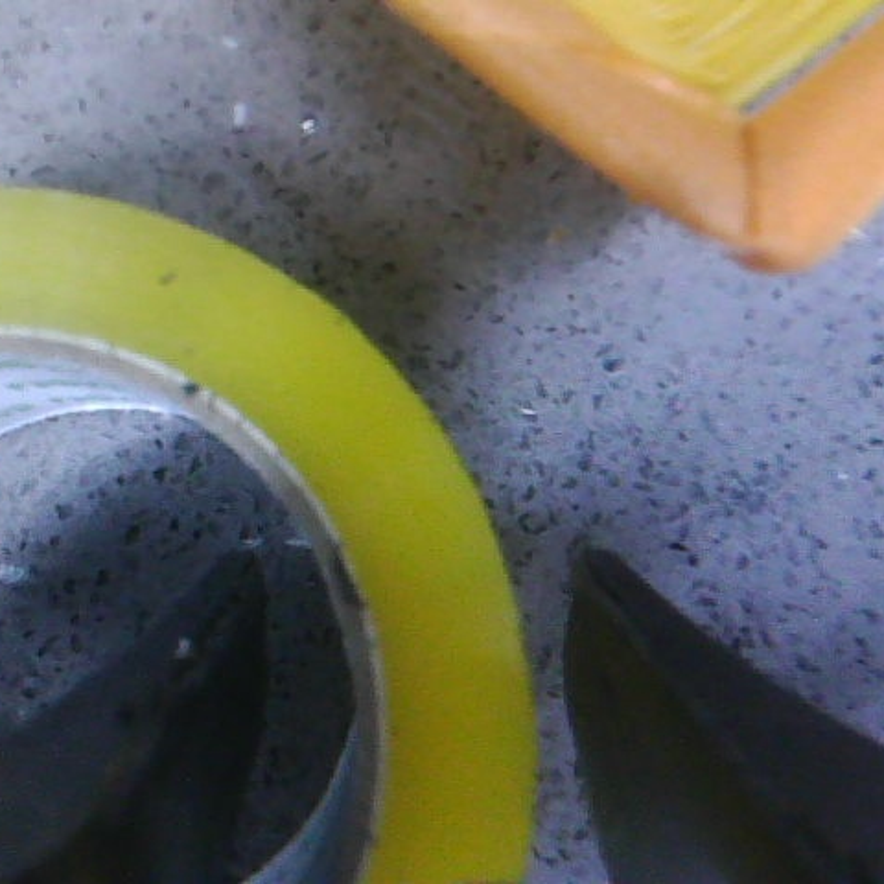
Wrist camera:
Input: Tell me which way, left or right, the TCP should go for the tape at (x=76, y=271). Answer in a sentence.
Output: Aligning the TCP with the tape at (x=76, y=271) requires a shift to the left.
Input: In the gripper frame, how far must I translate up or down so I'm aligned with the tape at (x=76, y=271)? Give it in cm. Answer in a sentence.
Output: According to the wrist camera, the tape at (x=76, y=271) sits relative to the claw's center line at 5 centimetres up.
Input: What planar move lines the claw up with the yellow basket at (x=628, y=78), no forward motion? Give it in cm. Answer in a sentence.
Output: You point straight at the yellow basket after moving 2 centimetres right and 7 centimetres up.
